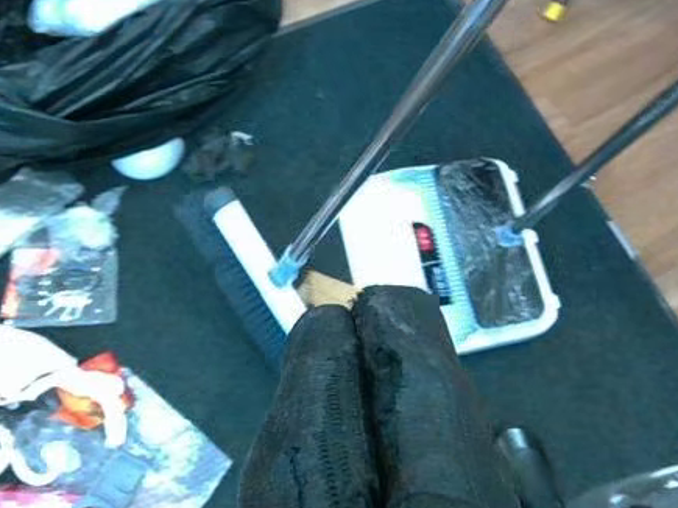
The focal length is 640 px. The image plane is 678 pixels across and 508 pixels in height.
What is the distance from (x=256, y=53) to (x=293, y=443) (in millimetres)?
755

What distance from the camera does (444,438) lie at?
0.07 metres

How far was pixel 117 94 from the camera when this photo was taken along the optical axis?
2.163ft

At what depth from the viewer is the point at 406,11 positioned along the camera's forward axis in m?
0.92

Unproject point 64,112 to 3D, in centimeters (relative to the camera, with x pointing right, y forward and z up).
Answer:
(-27.9, 62.4, 14.4)

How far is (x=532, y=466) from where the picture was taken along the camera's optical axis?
724 millimetres

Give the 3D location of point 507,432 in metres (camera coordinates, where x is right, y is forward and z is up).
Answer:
(0.193, 0.741, -0.204)

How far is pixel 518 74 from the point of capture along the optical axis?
2.983 feet

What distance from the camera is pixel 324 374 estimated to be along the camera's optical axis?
7.7 cm

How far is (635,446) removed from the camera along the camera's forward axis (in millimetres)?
755

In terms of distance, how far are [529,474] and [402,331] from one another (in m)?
0.71

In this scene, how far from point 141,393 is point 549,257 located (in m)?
0.53

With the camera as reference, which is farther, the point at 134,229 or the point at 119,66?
the point at 134,229

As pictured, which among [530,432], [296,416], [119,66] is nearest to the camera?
[296,416]

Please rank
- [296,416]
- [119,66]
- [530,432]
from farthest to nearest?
[530,432] → [119,66] → [296,416]

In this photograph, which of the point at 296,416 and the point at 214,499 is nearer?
the point at 296,416

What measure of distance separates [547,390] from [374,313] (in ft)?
2.42

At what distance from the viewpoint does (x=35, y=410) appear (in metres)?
0.66

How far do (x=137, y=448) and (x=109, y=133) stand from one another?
34.2 cm

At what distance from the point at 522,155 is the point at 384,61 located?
0.23 m

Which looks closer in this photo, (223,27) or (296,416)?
(296,416)

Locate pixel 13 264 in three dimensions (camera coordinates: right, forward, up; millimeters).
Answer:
(-385, 732, -12)

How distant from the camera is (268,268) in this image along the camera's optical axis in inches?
26.20
